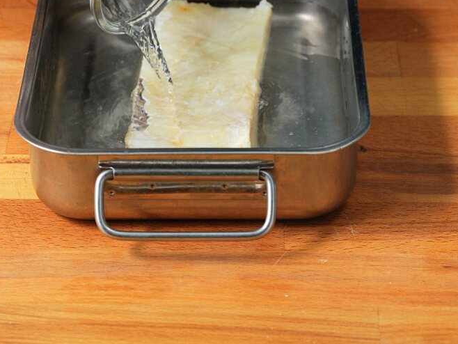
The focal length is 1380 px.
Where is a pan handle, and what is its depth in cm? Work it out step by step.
Pixel: (191, 173)
Endpoints: (95, 201), (275, 201)
Apparent size = 275 - 95 = 180 px
Physical size ≈ 10.6 cm
Distance = focal length * physical size / apparent size = 1380 * 10.6 / 180 = 81.3 cm
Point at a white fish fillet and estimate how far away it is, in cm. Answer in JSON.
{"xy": [204, 79], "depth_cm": 94.8}
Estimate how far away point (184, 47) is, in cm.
97.3
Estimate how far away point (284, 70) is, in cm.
97.0
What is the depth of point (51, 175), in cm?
82.7
